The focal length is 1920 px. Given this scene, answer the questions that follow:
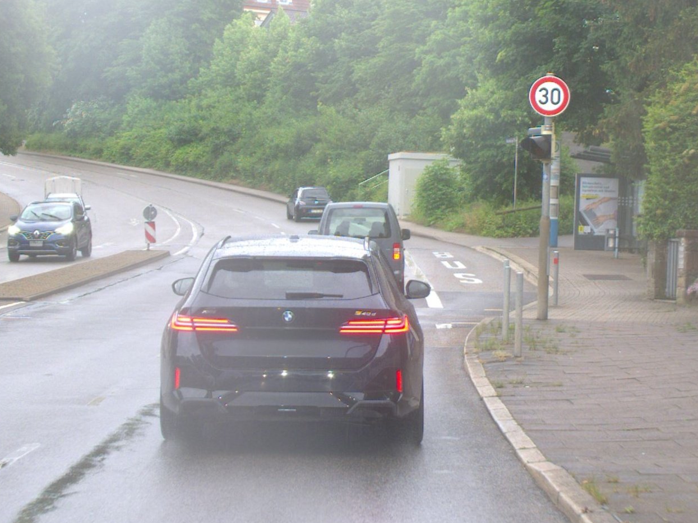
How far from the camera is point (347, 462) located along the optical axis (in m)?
12.5

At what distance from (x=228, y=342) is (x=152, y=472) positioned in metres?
1.03

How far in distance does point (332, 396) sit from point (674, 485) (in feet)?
8.67

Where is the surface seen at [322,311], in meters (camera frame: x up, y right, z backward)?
(-0.33, -0.17, -12.53)

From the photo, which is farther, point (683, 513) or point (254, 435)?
point (254, 435)

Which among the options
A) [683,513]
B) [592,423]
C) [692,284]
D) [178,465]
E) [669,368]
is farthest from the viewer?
[692,284]

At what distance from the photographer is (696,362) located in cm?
1944

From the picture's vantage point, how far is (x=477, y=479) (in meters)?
12.4

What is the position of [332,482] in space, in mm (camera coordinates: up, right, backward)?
(-1430, -108, -12497)

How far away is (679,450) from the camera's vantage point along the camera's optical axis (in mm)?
13166

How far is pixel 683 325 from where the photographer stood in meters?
25.8

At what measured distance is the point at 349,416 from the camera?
12.6 meters

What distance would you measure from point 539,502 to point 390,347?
1.99 metres

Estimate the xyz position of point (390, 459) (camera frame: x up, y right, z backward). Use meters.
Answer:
(-1.29, 0.27, -12.62)

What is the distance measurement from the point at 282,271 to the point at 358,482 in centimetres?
146

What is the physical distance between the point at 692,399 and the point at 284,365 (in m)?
5.03

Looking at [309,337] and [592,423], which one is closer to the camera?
[309,337]

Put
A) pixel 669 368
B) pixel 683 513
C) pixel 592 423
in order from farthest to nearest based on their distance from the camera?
1. pixel 669 368
2. pixel 592 423
3. pixel 683 513

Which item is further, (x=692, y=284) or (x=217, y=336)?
(x=692, y=284)

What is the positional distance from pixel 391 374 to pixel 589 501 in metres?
2.62

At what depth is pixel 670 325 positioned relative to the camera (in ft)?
84.9

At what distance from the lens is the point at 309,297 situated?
41.4 feet

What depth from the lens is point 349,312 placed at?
12.6 metres
